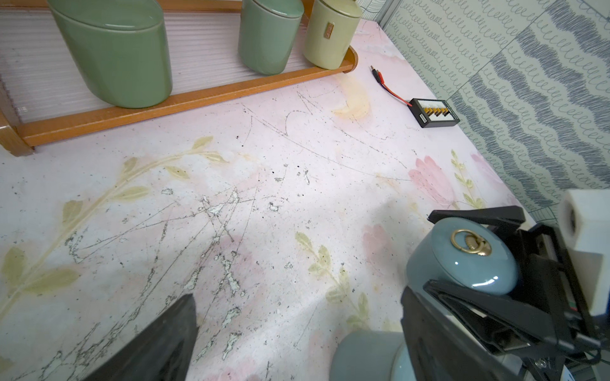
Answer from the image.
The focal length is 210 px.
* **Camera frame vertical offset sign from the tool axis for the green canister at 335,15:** up
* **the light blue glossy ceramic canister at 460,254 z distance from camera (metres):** 0.197
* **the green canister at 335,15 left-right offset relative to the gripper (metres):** right by 0.053
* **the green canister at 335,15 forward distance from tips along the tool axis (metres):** 0.335
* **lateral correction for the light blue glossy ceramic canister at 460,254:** right
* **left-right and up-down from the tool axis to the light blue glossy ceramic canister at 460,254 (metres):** right by 0.148 and down by 0.055
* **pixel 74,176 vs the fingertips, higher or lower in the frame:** higher
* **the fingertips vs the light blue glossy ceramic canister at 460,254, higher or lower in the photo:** lower
